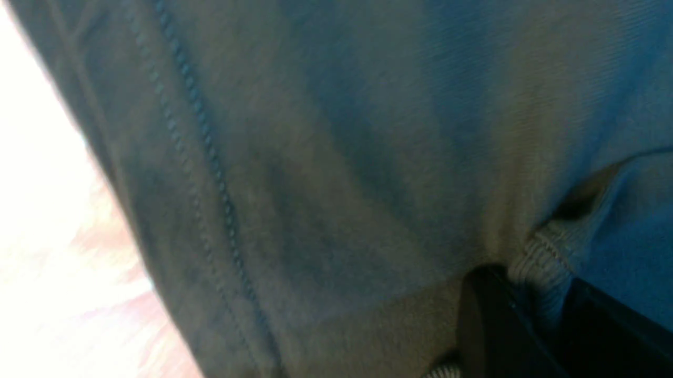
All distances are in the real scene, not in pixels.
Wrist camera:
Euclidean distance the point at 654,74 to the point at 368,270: 7.4 cm
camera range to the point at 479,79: 9.9 cm
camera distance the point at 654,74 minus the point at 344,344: -2.2 cm
